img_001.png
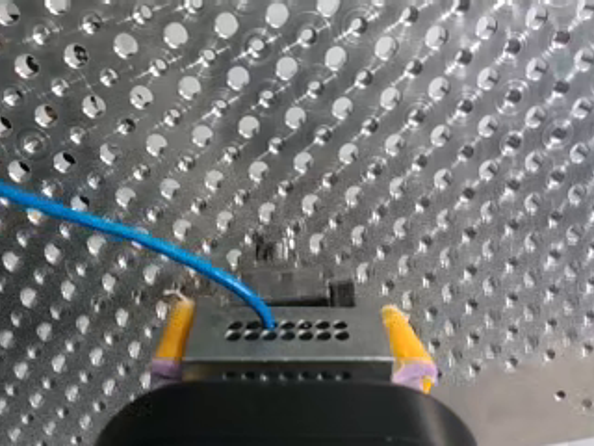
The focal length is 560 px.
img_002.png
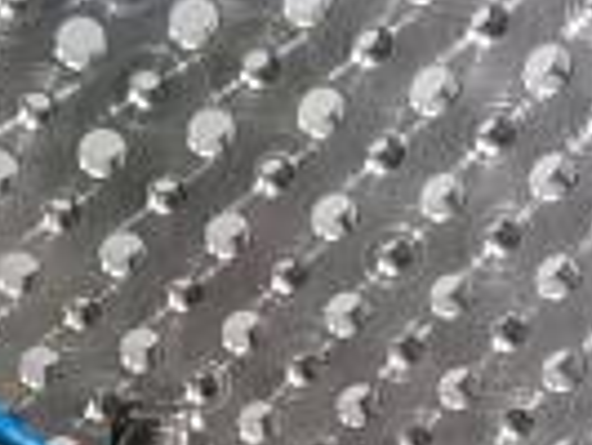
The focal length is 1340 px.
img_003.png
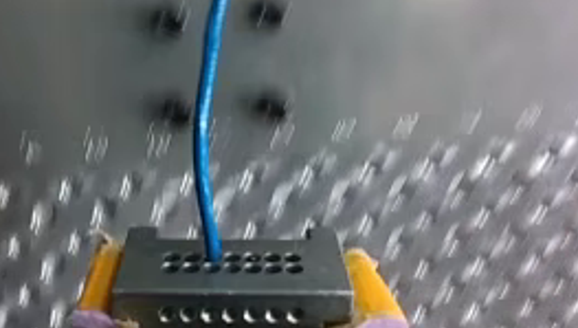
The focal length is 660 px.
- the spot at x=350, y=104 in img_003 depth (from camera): 8.4 inches
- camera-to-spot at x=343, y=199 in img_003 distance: 8.9 inches
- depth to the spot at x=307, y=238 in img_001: 10.3 inches
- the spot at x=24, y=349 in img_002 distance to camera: 9.9 inches
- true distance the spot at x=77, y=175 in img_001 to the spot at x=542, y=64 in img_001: 7.9 inches
